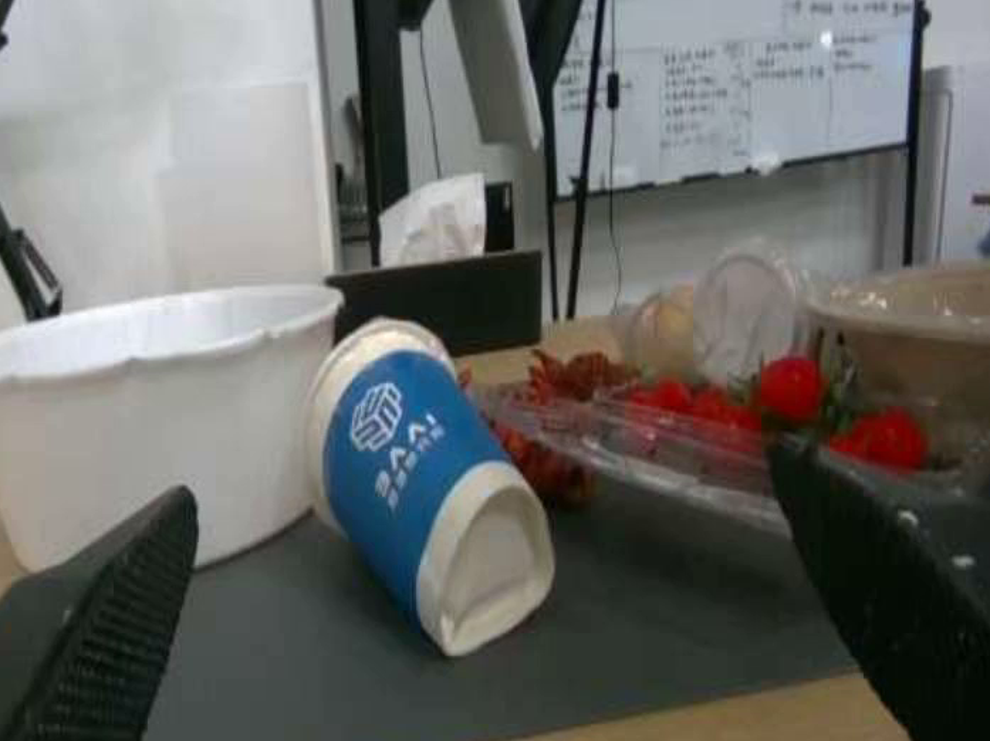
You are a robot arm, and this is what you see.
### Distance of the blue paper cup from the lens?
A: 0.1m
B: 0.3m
B

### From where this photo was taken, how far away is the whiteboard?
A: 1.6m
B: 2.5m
B

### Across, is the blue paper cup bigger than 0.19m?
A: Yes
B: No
B

